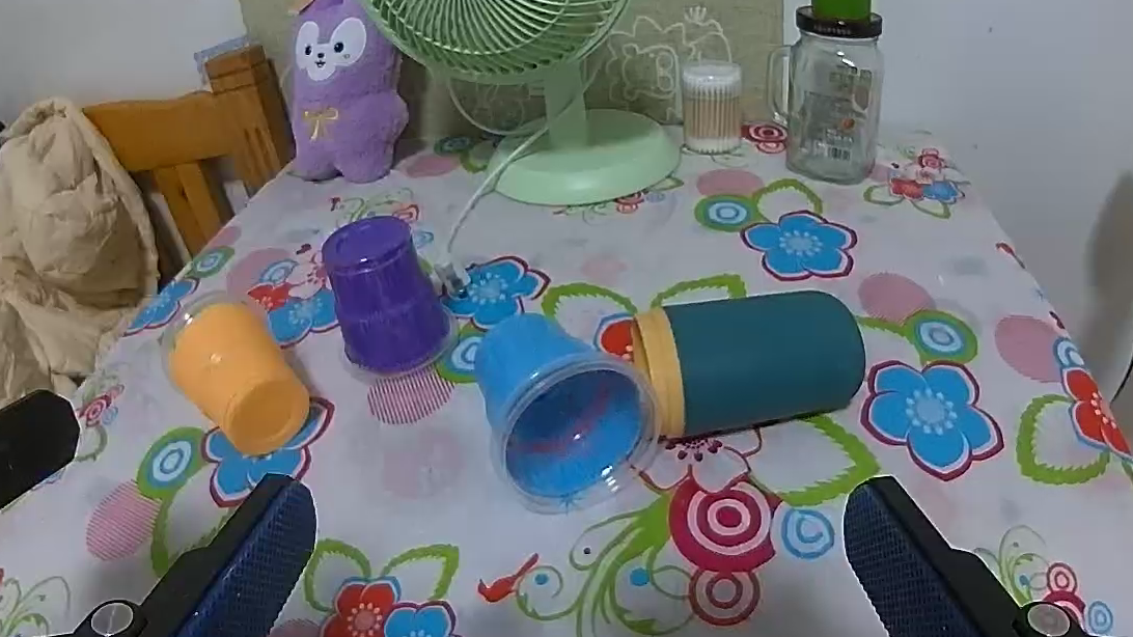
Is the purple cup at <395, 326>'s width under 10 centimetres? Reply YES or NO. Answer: YES.
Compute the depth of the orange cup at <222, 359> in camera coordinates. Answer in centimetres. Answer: 30.9 centimetres.
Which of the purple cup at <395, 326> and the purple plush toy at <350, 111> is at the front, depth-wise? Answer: The purple cup.
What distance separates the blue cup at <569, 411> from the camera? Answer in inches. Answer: 12.4 inches.
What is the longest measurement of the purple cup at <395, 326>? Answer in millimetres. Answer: 93 millimetres.
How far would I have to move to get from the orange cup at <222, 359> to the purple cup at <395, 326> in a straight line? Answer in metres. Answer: 0.101 metres.
